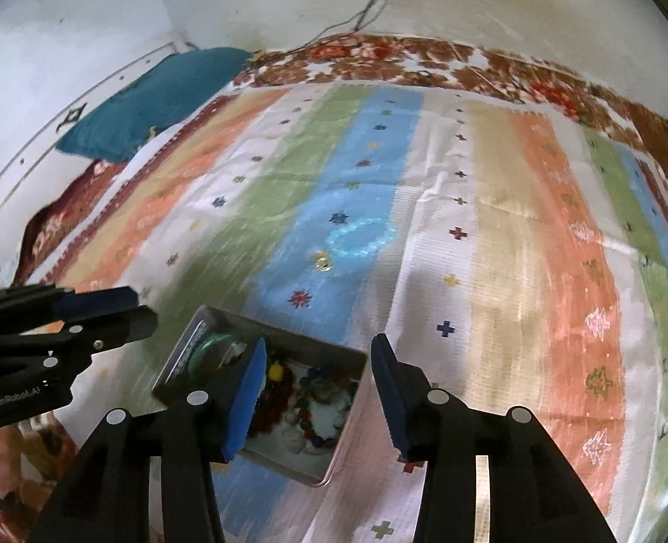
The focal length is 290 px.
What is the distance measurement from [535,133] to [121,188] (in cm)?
89.4

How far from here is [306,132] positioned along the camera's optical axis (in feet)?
1.563

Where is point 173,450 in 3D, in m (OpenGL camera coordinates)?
(-0.038, -0.043, -0.051)

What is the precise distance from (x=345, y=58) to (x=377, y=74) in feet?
0.568

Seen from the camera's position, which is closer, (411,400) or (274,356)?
(411,400)

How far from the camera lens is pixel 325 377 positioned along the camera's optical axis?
0.227 m

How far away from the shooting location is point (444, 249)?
28.6 centimetres

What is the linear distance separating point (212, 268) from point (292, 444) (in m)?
0.215

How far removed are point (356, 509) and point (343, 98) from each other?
26.67 inches

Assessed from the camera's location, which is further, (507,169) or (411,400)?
(507,169)

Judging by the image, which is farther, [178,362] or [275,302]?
[275,302]

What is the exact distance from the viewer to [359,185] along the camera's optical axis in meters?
0.366

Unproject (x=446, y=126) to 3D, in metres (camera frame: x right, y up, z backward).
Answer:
(0.202, 0.257, -0.435)

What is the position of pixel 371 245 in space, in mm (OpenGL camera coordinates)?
(40, 28, -305)

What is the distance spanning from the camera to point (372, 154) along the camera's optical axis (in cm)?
40.9

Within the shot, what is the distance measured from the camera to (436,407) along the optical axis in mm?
72

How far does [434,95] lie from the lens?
0.527 meters

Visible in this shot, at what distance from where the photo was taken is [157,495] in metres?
0.156

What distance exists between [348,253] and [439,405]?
24.0cm

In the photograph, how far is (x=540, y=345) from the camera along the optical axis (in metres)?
0.213

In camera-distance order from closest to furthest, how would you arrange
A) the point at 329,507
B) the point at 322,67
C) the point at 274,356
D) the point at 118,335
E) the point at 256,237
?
the point at 118,335
the point at 329,507
the point at 274,356
the point at 256,237
the point at 322,67

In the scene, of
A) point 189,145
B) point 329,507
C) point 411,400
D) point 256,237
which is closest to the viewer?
point 411,400

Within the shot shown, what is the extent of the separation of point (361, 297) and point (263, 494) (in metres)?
0.197
